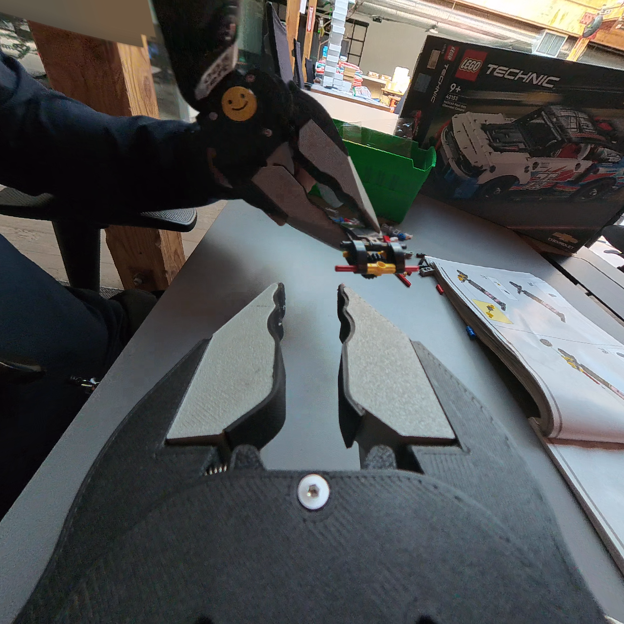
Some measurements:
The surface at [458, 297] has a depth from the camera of 314 mm.
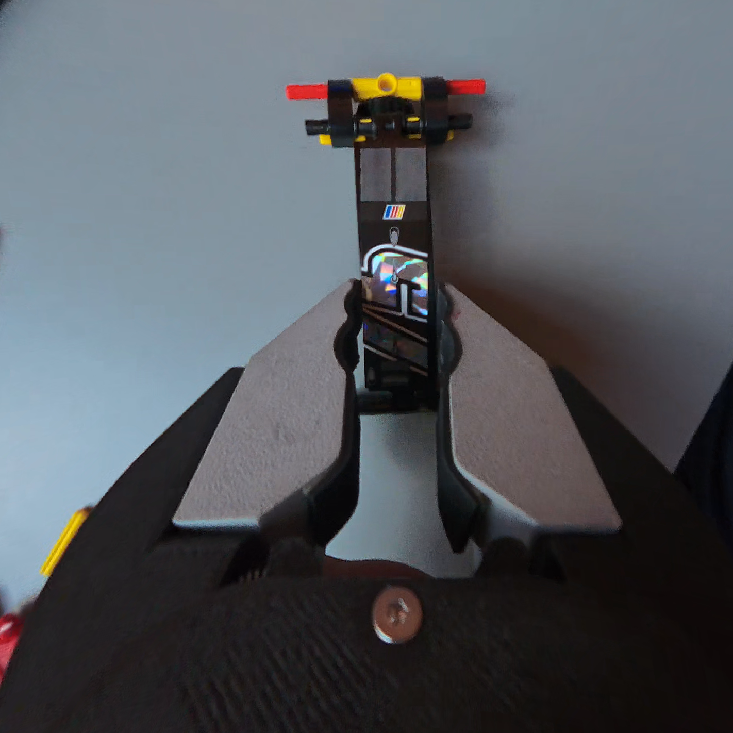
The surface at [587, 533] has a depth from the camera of 63 mm.
